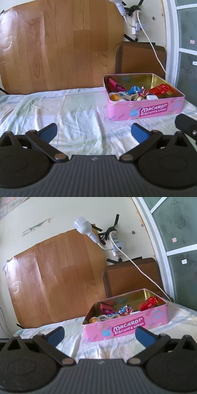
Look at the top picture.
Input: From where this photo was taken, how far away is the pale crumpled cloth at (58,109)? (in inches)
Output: Depth: 17.1in.
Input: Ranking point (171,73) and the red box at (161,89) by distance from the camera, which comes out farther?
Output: Point (171,73) lies farther out.
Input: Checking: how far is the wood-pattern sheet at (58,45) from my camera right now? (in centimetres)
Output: Somewhere near 50.4cm.
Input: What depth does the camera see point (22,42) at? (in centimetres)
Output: About 45.7cm.
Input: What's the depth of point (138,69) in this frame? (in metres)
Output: I'd estimate 0.627m.
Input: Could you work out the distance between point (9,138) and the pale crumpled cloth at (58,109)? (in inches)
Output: Somewhere around 14.7in.
